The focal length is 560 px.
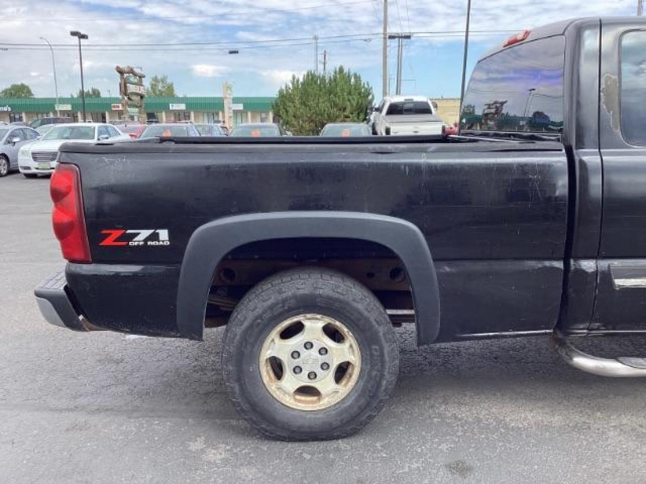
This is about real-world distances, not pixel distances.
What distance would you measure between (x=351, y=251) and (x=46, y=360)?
2.56m

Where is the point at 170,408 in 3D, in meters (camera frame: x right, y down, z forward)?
(-0.91, 1.00, 3.38)

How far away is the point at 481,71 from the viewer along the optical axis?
13.9ft

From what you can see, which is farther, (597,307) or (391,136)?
(391,136)

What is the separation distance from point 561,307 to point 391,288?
95 centimetres

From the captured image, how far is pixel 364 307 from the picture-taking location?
9.22ft

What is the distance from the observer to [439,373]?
3834 mm

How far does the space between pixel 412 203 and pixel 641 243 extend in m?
1.16

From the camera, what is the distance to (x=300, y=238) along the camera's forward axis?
2805 mm

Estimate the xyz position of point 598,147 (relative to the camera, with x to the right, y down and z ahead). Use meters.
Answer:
(1.35, -0.46, 2.76)

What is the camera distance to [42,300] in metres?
2.90

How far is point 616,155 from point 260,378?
2.08m

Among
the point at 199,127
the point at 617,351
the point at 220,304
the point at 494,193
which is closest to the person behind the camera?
the point at 494,193

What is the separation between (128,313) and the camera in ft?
9.33

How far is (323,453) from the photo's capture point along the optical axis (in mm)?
2889

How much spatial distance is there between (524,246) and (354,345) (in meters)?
0.98

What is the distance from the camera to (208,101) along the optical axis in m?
74.8

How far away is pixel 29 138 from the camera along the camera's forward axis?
19.4 metres

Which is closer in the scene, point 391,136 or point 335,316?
point 335,316

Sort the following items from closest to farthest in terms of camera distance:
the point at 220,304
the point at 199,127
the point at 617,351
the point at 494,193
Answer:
the point at 494,193, the point at 220,304, the point at 617,351, the point at 199,127

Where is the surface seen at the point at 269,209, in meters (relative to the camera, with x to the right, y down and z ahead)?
(-0.26, -0.15, 2.71)

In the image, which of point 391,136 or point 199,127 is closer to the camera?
point 391,136

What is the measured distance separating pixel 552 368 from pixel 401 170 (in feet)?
6.85
